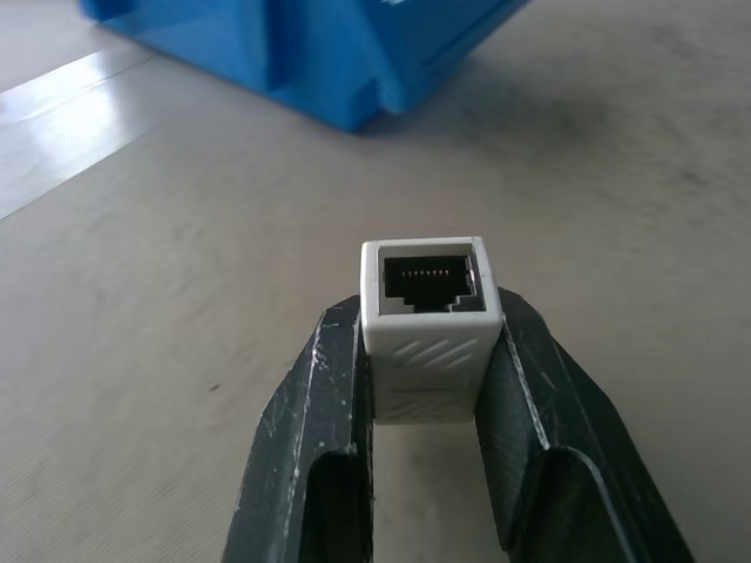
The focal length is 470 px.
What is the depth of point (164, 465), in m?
0.09
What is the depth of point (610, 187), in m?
0.16
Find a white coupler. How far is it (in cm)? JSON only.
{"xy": [427, 316], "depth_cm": 7.0}
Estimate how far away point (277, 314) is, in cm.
11.7
